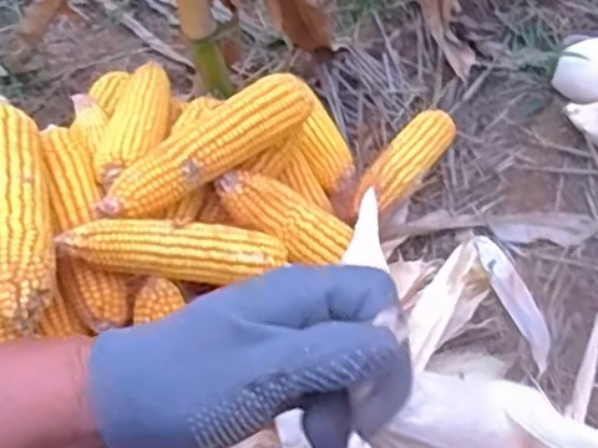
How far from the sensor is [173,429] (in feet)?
0.960

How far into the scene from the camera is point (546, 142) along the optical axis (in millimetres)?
930

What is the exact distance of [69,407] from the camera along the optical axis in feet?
0.990

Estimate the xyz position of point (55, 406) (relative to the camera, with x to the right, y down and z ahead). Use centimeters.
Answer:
(-9.4, 7.0, 30.2)

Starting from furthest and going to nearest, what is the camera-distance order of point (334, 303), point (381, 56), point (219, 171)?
point (381, 56) → point (219, 171) → point (334, 303)

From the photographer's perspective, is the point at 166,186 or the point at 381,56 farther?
the point at 381,56

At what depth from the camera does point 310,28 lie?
3.059ft

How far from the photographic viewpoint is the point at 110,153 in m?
0.722

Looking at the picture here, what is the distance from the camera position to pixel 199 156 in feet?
2.284

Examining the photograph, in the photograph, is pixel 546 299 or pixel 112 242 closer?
pixel 112 242

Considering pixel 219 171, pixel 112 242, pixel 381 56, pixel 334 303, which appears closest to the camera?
pixel 334 303

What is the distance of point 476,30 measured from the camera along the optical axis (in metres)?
0.968

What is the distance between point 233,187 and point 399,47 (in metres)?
0.415

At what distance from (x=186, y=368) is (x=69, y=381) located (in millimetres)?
50

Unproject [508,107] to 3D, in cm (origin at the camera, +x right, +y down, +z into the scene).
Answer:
(27.5, -15.2, 95.9)

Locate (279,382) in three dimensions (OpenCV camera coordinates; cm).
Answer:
(-0.7, 5.9, 28.6)

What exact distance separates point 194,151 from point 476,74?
458mm

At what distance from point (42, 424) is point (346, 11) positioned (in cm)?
85.6

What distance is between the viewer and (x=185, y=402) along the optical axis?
0.286m

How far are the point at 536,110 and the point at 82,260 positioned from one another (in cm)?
61.2

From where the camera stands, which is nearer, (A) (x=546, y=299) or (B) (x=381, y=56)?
(A) (x=546, y=299)

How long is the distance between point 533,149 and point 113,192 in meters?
0.527

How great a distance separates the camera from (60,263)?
0.630 m
